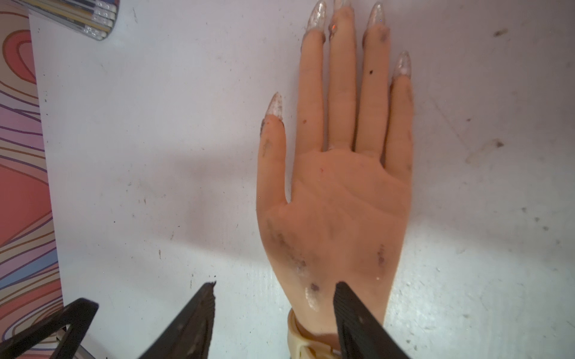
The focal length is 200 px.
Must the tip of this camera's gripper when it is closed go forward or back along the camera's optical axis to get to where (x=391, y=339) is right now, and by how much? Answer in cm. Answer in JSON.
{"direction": "back", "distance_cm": 3.4}

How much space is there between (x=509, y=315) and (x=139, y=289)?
1.179 ft

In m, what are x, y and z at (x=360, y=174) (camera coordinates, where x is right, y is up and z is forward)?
(0.045, 0.003, 0.113)

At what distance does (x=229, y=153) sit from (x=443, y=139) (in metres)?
0.15

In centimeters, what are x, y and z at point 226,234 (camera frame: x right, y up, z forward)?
(-5.0, -4.9, 19.2)

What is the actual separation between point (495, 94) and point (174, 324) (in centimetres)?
17.6

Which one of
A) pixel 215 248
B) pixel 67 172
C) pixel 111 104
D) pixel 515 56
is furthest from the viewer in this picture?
pixel 67 172

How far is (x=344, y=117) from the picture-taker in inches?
4.66

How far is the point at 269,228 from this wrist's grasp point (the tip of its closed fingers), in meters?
0.03

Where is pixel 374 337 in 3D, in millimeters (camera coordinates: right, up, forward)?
(29, -45, 62)

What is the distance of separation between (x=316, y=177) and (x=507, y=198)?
0.10 meters

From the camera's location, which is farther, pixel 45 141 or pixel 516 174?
pixel 45 141

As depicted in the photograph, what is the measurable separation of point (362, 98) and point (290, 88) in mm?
56

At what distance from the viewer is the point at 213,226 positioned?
199mm

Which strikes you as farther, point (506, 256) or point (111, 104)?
point (111, 104)

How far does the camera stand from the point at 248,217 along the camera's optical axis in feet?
0.59

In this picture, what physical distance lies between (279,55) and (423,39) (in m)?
0.09

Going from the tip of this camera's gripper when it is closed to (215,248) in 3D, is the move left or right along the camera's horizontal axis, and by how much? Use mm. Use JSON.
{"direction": "left", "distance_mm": 64}

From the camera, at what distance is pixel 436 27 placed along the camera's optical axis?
11.2 centimetres

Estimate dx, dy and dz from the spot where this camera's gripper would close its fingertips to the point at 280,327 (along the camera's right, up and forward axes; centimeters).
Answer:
(0.0, -7.1, 8.1)

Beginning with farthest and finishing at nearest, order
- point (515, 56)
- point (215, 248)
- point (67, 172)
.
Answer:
1. point (67, 172)
2. point (215, 248)
3. point (515, 56)

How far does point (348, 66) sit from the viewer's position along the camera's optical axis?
0.386ft

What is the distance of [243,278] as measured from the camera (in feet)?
0.62

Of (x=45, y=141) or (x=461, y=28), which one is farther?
(x=45, y=141)

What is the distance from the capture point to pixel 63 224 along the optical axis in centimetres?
36.0

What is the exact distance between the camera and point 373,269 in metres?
0.11

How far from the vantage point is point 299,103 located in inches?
4.86
